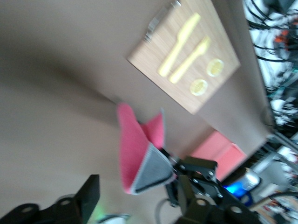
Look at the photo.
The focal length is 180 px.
left or right from the jaws to the cloth near <135, 144> ... Left.
forward reach from the jaw tips to the cloth near <135, 144> ... 16.8 centimetres.
